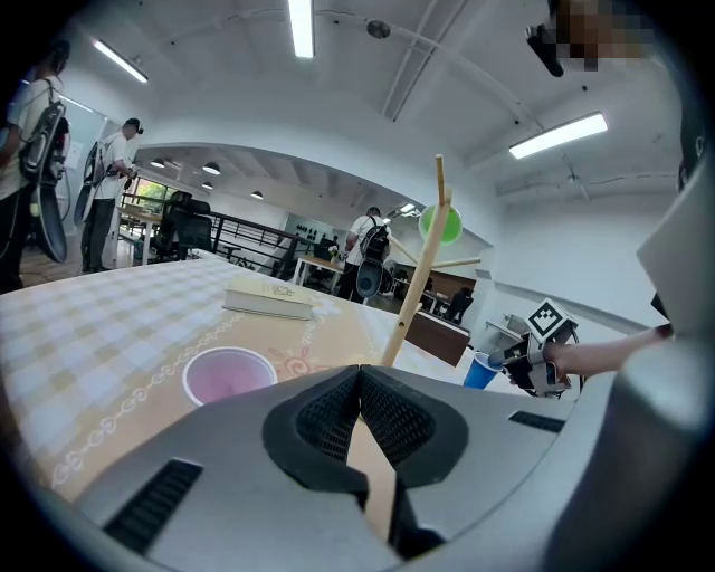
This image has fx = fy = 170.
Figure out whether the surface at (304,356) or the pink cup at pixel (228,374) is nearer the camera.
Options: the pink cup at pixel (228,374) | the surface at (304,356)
the pink cup at pixel (228,374)
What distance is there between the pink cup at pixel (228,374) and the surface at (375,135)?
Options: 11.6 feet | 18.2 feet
11.6 feet
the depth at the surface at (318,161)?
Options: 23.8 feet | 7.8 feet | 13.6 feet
7.8 feet
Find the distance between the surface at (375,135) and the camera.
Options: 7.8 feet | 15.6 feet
7.8 feet
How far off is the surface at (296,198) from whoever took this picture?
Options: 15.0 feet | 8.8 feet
15.0 feet
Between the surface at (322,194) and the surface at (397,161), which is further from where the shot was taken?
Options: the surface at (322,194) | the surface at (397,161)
the surface at (322,194)
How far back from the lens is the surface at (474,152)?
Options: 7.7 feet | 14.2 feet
7.7 feet
